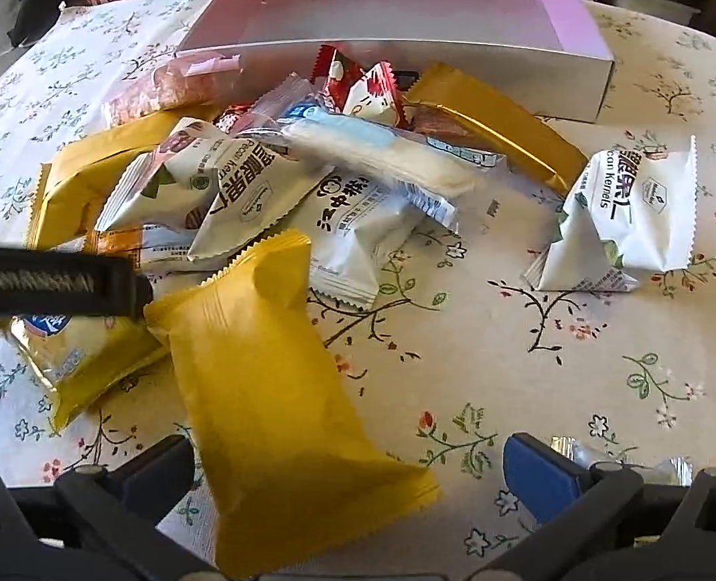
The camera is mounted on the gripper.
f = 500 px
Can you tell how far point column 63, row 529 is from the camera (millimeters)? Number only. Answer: 71
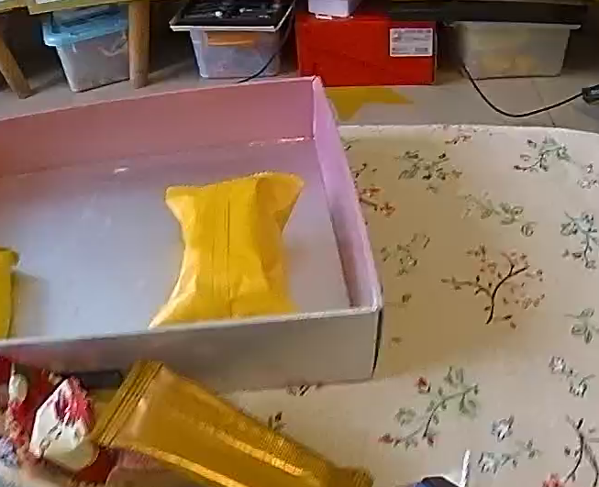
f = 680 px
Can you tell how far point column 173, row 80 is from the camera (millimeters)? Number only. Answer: 1153
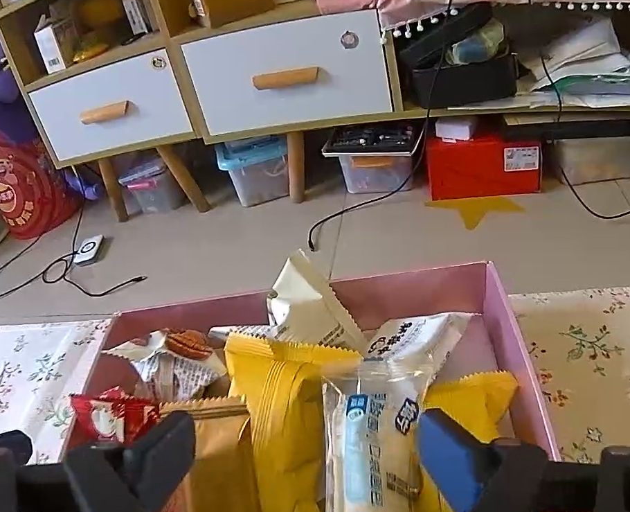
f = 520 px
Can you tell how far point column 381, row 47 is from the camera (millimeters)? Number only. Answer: 828
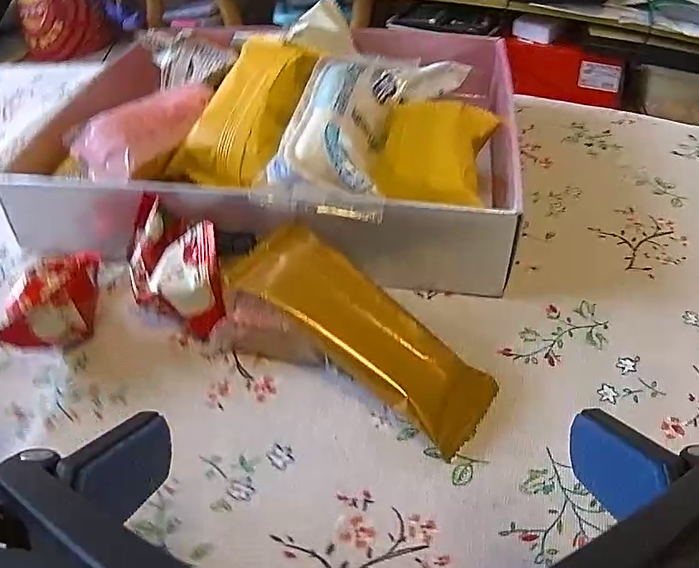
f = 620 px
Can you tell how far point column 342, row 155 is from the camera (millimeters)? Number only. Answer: 238
